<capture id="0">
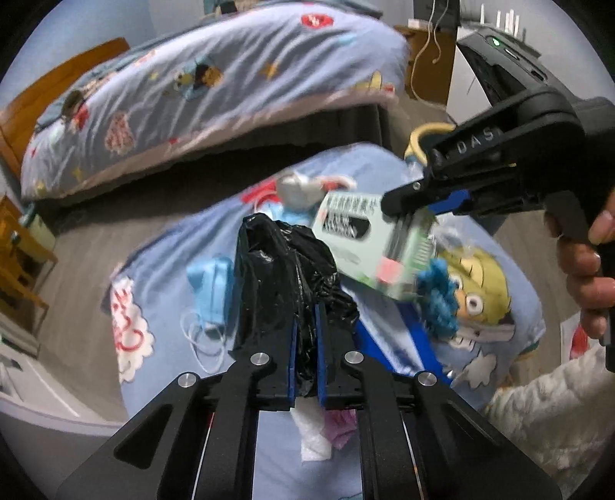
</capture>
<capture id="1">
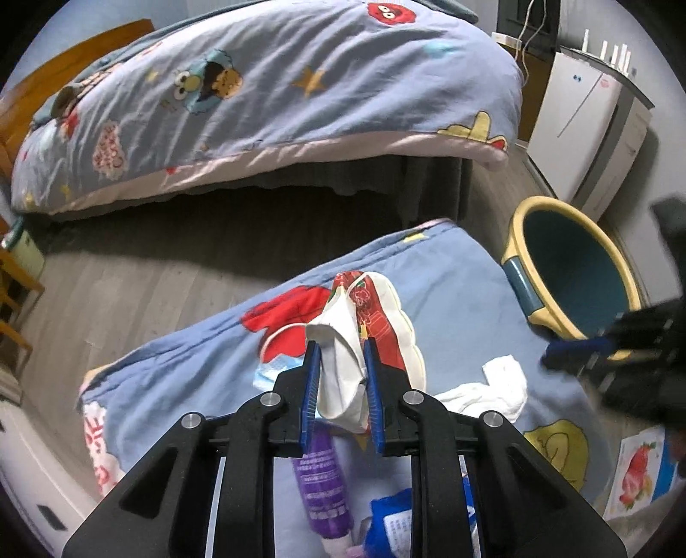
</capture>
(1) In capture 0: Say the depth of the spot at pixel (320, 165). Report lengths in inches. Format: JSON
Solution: {"result_in": 14.5}
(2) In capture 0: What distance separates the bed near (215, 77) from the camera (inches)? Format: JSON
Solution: {"result_in": 16.6}
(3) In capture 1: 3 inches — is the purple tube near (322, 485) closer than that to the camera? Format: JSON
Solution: {"result": false}
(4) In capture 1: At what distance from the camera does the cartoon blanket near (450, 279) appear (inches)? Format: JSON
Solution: {"result_in": 10.0}
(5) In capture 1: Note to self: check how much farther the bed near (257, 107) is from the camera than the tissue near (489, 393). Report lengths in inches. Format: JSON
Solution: {"result_in": 6.1}
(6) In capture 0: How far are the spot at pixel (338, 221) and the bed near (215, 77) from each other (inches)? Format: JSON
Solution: {"result_in": 20.2}
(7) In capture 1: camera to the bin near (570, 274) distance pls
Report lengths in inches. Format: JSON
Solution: {"result_in": 13.8}
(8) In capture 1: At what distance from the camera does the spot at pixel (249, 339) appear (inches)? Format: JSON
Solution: {"result_in": 8.4}
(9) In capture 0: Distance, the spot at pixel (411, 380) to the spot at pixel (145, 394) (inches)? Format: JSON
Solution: {"result_in": 10.9}
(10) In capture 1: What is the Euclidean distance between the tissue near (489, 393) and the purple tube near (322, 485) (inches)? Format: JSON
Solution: {"result_in": 5.6}
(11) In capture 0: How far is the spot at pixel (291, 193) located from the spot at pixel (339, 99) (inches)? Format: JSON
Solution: {"result_in": 10.0}
